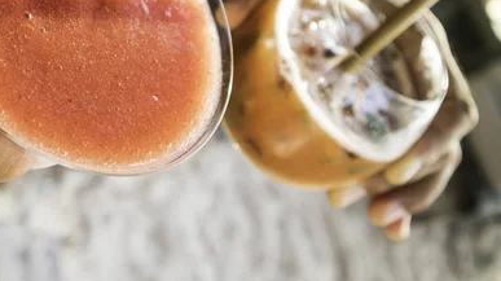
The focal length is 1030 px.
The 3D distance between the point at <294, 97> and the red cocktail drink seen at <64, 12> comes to 88 mm.
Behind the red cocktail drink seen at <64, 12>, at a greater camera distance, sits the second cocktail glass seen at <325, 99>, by 56 mm.
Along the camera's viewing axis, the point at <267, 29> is 318 mm out.
